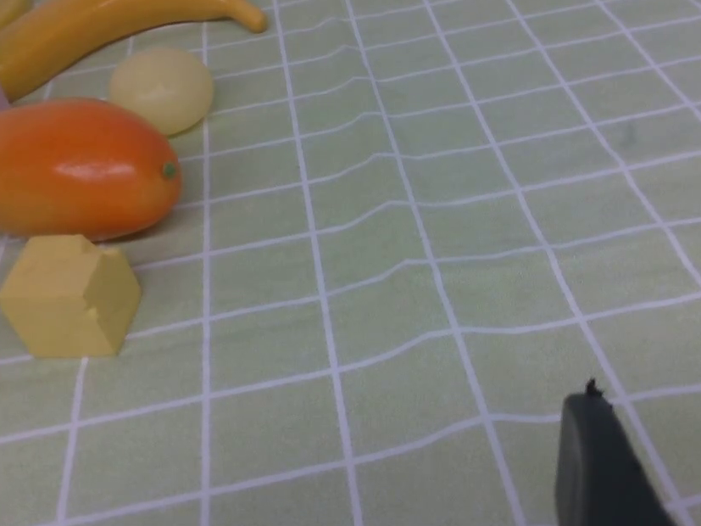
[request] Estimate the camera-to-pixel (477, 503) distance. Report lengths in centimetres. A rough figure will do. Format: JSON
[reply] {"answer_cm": 24}
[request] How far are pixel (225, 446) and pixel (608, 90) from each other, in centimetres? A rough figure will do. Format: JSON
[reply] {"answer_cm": 26}
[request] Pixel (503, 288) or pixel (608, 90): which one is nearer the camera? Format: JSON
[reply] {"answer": "pixel (503, 288)"}
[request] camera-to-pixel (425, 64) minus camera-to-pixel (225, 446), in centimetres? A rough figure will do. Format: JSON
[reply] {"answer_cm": 17}
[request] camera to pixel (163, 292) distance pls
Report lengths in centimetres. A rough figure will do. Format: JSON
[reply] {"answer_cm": 34}
